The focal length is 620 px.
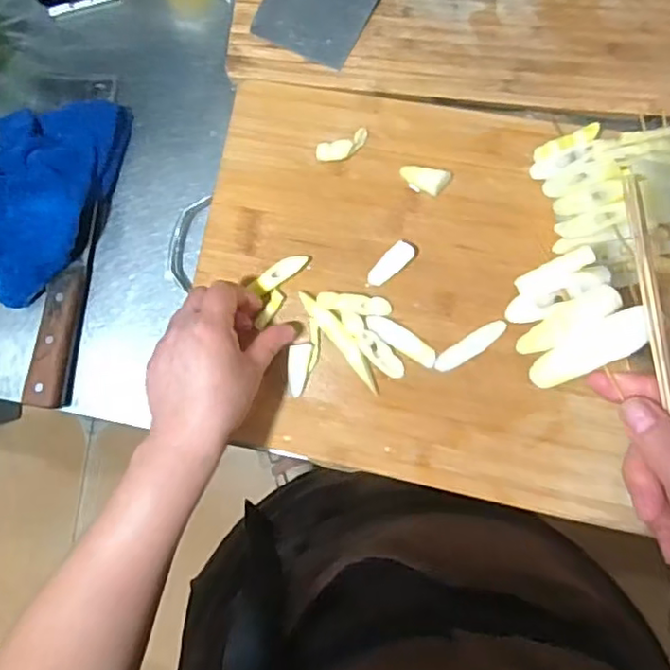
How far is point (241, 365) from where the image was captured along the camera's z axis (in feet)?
1.364

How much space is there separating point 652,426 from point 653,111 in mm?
294

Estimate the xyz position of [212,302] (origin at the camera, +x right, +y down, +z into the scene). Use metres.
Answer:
(-0.087, -0.024, 0.430)

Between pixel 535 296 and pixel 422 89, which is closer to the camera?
pixel 535 296

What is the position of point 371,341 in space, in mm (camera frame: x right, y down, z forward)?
(27, 4, 479)

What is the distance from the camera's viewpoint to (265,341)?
1.504ft

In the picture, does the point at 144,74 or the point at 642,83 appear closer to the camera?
the point at 642,83

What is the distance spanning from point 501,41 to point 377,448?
342 millimetres

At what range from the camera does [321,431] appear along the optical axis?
48.8 centimetres

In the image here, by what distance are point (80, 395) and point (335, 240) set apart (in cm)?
25.5

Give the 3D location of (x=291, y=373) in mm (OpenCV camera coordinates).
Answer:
(-35, 29, 490)

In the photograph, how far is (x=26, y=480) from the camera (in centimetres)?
157.6

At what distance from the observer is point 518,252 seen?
1.562 feet

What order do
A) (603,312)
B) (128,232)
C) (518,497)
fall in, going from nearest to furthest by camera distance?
(603,312) → (518,497) → (128,232)

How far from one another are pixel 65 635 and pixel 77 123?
391 millimetres

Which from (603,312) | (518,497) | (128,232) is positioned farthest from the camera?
(128,232)

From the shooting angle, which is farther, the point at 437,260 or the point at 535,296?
the point at 437,260

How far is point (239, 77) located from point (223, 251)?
0.495 feet

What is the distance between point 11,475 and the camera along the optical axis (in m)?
1.553

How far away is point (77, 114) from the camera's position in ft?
1.680

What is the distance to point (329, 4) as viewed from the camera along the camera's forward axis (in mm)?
508

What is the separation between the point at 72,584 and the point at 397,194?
0.354 meters

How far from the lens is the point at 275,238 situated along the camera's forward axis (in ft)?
1.640
